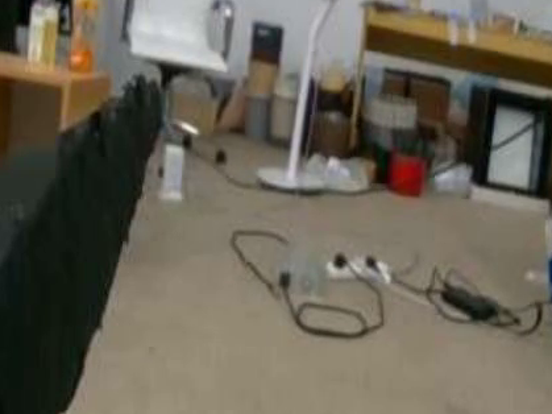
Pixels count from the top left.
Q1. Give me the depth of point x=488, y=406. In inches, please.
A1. It's roughly 56.8 in from the lens.

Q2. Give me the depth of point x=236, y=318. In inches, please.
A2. It's roughly 66.6 in from the lens.

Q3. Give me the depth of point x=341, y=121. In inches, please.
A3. It's roughly 144.2 in from the lens.

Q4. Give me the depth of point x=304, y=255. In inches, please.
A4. It's roughly 80.2 in from the lens.

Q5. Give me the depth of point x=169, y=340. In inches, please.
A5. It's roughly 60.7 in from the lens.

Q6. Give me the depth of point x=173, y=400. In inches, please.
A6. It's roughly 51.8 in from the lens.

